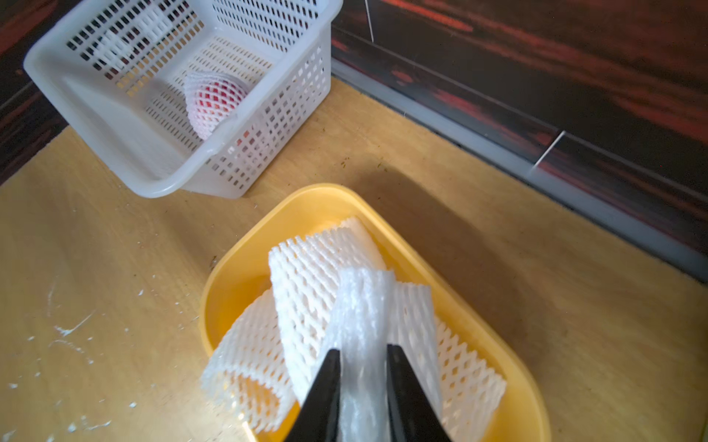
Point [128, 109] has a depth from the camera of thirty-eight centimetres.
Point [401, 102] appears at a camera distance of thirty-three centimetres.
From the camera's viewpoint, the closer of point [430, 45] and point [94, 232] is point [430, 45].
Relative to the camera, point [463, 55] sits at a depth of twenty-three centimetres.
